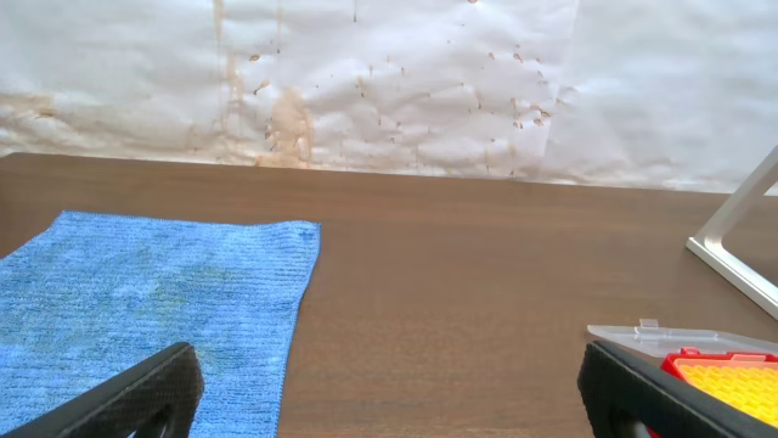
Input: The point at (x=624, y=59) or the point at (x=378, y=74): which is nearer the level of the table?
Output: Of the point at (x=624, y=59) and the point at (x=378, y=74), the point at (x=378, y=74) is lower.
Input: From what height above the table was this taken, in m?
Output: The lens's height over the table is 0.248 m.
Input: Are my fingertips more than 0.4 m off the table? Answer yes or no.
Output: No.
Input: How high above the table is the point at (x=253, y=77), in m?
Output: The point at (x=253, y=77) is 0.130 m above the table.
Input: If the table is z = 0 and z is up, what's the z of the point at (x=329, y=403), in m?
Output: The point at (x=329, y=403) is 0.000 m above the table.
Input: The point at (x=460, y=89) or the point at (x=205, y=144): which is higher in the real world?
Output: The one that's higher is the point at (x=460, y=89).
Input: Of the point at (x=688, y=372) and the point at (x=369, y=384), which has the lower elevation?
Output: The one that's lower is the point at (x=369, y=384).
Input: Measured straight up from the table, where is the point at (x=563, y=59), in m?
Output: Relative to the table, the height of the point at (x=563, y=59) is 0.182 m.
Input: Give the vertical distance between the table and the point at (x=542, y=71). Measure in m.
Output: Relative to the table, the height of the point at (x=542, y=71) is 0.164 m.
